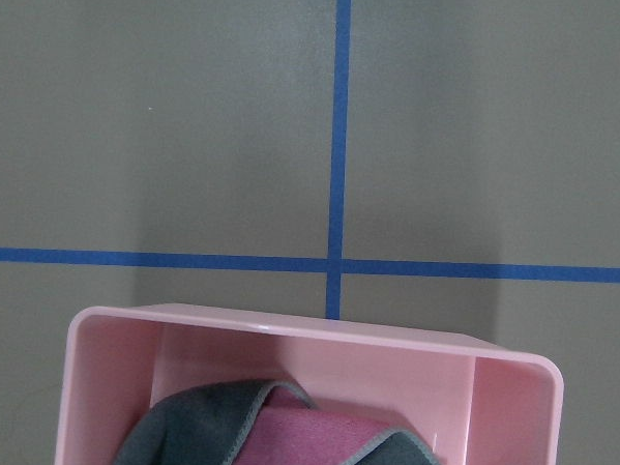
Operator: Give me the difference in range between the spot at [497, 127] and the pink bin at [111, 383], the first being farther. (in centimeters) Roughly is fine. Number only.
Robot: 5
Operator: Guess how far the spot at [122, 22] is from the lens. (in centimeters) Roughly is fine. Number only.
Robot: 35
